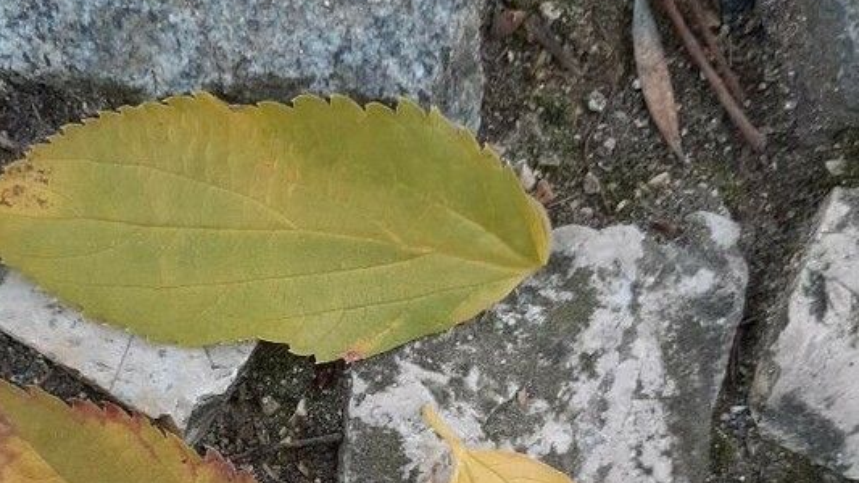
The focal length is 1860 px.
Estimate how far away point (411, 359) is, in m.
0.28
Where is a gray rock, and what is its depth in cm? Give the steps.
Pixel: (572, 387)
Endpoints: (340, 474), (737, 322)
Span in pixels = sqrt((737 - 340)^2 + (474 - 322)^2) = 425 px
Physical span ≈ 6.5 cm
Depth = focal length * physical span / span in pixels = 1860 * 6.5 / 425 = 28.4 cm
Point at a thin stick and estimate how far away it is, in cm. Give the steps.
Pixel: (287, 446)
Endpoints: (226, 456), (340, 437)
Span in pixels = sqrt((340 - 226)^2 + (456 - 437)^2) = 116 px
Physical span ≈ 1.8 cm
Depth = focal length * physical span / span in pixels = 1860 * 1.8 / 116 = 28.9 cm
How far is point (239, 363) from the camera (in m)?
0.28
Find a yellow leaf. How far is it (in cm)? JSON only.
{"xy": [263, 221], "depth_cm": 27.1}
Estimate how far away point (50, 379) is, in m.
0.28
